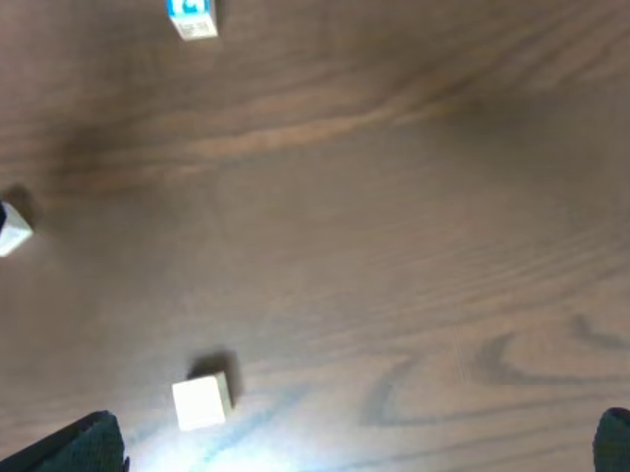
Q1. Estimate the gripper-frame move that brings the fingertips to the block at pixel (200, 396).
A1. 10.4 cm left; 14.6 cm down; 19.3 cm forward

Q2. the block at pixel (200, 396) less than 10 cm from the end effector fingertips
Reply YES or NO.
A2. NO

